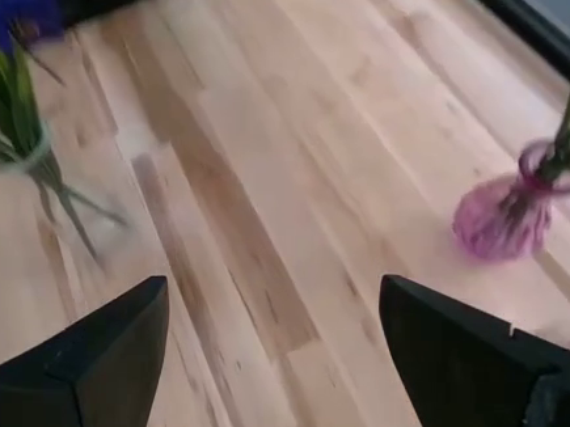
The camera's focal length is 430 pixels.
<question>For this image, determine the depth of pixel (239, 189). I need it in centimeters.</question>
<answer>Around 38.9 centimetres</answer>
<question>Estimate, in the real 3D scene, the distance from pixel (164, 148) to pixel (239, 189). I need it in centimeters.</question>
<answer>Around 9.1 centimetres</answer>
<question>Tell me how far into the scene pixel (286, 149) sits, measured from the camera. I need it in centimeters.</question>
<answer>Around 40.7 centimetres</answer>
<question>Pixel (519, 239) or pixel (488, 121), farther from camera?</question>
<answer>Pixel (488, 121)</answer>
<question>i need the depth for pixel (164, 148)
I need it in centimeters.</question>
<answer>Around 41.2 centimetres</answer>
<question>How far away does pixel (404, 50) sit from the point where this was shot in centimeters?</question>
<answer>Around 45.6 centimetres</answer>
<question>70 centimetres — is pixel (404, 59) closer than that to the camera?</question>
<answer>Yep</answer>
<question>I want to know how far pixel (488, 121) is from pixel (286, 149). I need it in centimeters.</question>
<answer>Around 18.7 centimetres</answer>
